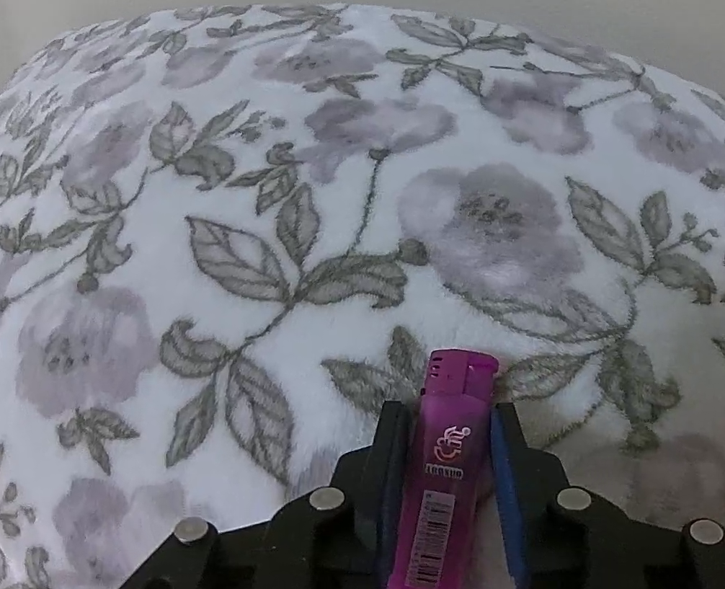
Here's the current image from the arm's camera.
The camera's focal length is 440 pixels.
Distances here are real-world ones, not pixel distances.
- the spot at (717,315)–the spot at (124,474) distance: 23 cm.
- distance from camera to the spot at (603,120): 20 cm.
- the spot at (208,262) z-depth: 16 cm.
